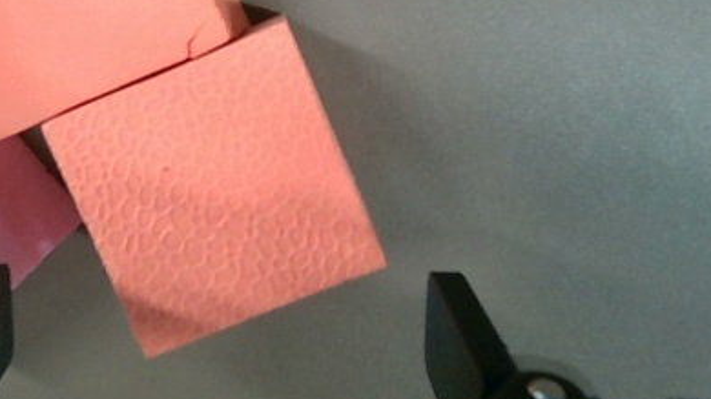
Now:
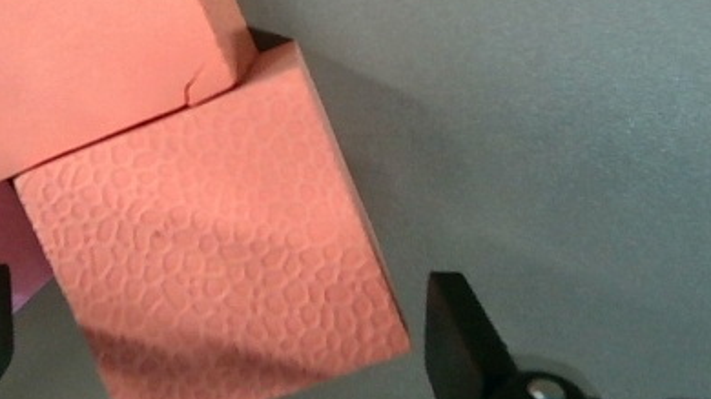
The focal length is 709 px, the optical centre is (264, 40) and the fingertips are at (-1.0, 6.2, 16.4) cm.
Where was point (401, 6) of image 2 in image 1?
out of view
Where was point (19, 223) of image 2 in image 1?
[46, 174]
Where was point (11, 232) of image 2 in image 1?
[40, 182]
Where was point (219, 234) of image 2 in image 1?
[220, 168]
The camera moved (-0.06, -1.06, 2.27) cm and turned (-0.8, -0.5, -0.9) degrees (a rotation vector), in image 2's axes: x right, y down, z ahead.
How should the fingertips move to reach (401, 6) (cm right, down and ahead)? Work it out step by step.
In image 1: out of view, so can't triangulate
Depth by eye ≈ 18.9 cm
Right of the camera = (x - centre x) · depth / focal length = (401 - 264) · 18.9 / 709 = 3.7 cm
Down from the camera = (y - centre y) · depth / focal length = (6 - 40) · 18.9 / 709 = -0.9 cm
From the fingertips = (right, down, depth) - fingertips = (3.7, -0.9, 18.9) - (-1.0, 6.2, 16.4) = (4.7, -7.1, 2.5) cm
Between the fingers? no
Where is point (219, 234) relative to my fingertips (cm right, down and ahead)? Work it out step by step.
In image 1: (220, 168)
Lens distortion: small
With the camera's turn undone = (220, 168) rotated by (0.8, 0.5, 0.9) degrees = (224, 157)
Parallax in y = 157 - 234 = -77 px
Pixels from centre = 157 - 40 = 117 px
Depth = (focal length · move down - pixels from centre · move ahead) / parallax = (709 · (-1.06) - 117 · 2.27) / (-77) = (-751.54 - 265.59) / (-77) = -1017.13 / (-77) = 13.2 cm
Right of the camera = (x - centre x) · depth / focal length = (219 - 264) · 13.2 / 709 = -0.8 cm
Down from the camera = (y - centre y) · depth / focal length = (234 - 40) · 13.2 / 709 = 3.6 cm
From the fingertips = (right, down, depth) - fingertips = (-0.8, 3.6, 13.2) - (-1.0, 6.2, 16.4) = (0.2, -2.6, -3.2) cm
Between the fingers? no
